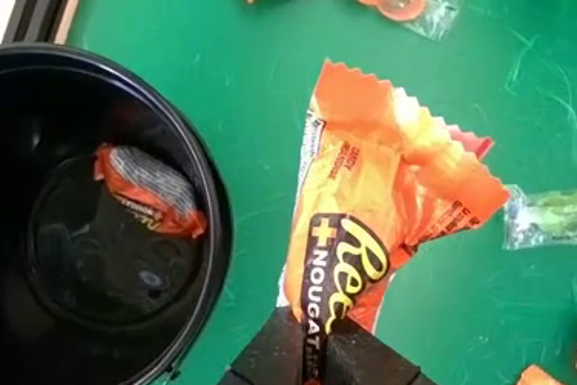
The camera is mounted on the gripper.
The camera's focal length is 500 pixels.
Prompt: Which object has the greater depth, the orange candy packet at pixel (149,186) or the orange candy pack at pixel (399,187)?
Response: the orange candy packet

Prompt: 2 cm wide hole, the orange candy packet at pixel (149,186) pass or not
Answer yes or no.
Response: no

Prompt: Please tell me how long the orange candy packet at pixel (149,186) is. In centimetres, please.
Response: roughly 7.2 cm

